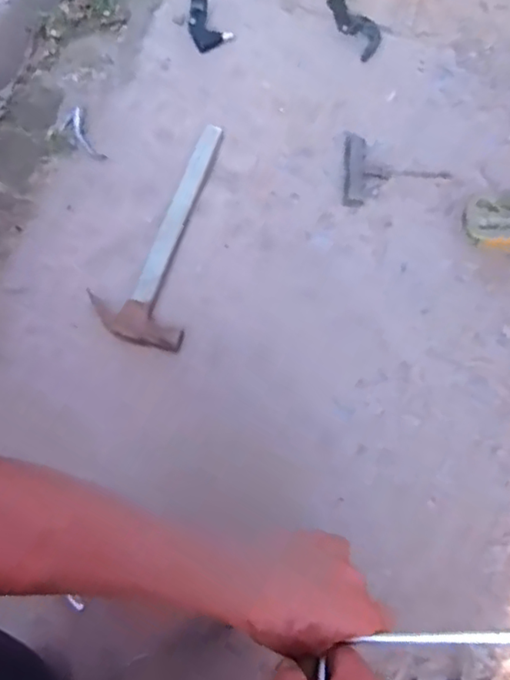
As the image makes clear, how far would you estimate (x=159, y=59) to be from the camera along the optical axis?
874mm

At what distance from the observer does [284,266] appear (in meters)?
0.738

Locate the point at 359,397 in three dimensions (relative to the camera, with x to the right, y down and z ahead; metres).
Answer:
(0.119, 0.066, 0.651)

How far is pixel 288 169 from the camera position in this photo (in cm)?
80.0

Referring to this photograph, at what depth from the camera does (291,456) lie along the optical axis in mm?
626

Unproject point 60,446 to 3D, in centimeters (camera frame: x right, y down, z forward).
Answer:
(-22.3, 12.2, 64.7)

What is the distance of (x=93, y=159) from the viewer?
81.2 cm

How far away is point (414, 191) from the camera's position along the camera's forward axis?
767 mm

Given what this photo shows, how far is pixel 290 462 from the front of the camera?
0.623m

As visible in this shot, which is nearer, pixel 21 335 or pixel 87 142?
pixel 21 335

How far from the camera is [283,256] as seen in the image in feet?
2.447

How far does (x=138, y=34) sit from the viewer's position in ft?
2.966

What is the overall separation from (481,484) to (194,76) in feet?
2.223

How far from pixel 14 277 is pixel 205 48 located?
1.455 ft

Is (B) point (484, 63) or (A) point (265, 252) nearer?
(A) point (265, 252)

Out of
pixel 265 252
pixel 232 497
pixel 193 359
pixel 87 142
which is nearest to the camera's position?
pixel 232 497

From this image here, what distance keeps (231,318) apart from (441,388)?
0.849ft

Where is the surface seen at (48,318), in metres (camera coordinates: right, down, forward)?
(-0.257, -0.026, 0.713)

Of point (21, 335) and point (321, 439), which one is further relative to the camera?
point (21, 335)

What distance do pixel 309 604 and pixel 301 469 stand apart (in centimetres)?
24.1

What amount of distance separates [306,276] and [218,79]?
34.2cm

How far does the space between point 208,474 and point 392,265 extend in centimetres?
34.3

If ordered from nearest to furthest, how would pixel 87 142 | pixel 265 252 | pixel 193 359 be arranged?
pixel 193 359
pixel 265 252
pixel 87 142
